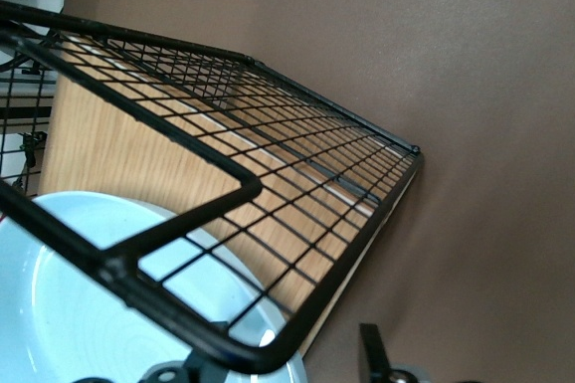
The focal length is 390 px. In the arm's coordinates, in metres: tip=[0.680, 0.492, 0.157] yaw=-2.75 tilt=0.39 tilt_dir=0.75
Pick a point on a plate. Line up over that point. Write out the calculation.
Plate: at (81, 302)
Where the gripper would land: (295, 343)
Error right in the image ≈ -0.115 m
Error up in the image ≈ 0.003 m
Image right, in the arm's axes = (cos(yaw), sin(yaw)) = (cos(-2.75), sin(-2.75)) = (-0.924, -0.382)
Image up, in the arm's axes = (-sin(yaw), cos(yaw)) = (0.382, -0.924)
Move = error right × image right + error up × image up = -0.115 × (-0.924, -0.382) + 0.003 × (0.382, -0.924) = (0.107, 0.041) m
Goal = tip + move = (0.680, 0.492) + (0.107, 0.041) = (0.787, 0.533) m
Length of the move = √(0.107² + 0.041²) = 0.115 m
Lined up before the move (within 0.02 m)? 0.115 ≥ 0.02, so no
